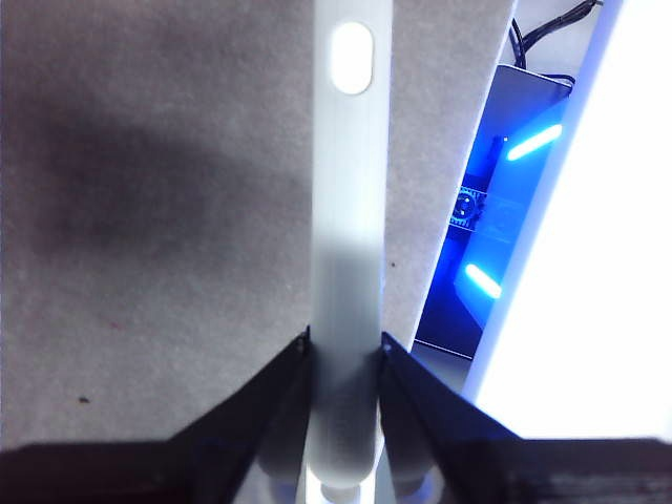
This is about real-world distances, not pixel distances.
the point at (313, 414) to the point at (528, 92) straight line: 36 inches
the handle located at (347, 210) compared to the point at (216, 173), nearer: The handle located at (347, 210)
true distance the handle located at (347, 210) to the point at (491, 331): 7 inches
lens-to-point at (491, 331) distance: 10 inches
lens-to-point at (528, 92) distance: 35 inches
